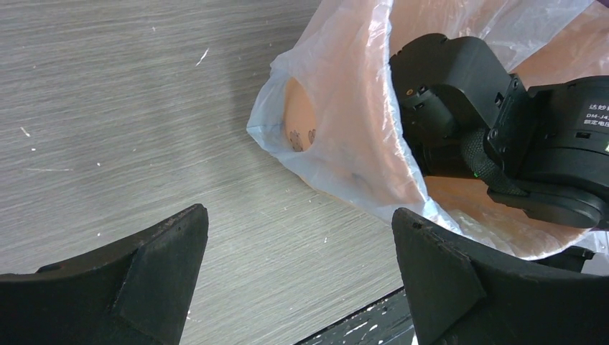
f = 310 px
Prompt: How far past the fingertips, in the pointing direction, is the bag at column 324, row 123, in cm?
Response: 7.5 cm

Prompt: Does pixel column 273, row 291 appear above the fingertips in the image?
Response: no

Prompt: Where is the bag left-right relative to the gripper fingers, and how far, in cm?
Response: 1.6 cm to the right

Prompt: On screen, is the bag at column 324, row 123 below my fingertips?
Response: no

